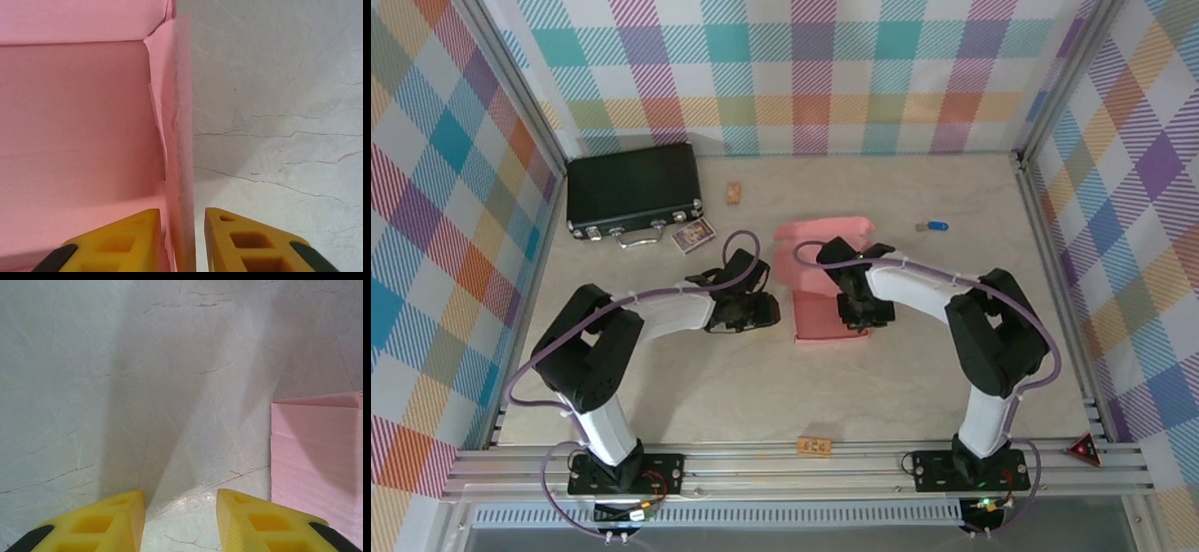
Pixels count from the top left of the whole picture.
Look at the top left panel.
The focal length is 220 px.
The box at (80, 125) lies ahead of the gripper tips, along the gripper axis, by 1.8 cm.
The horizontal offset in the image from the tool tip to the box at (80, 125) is 4.3 cm left.
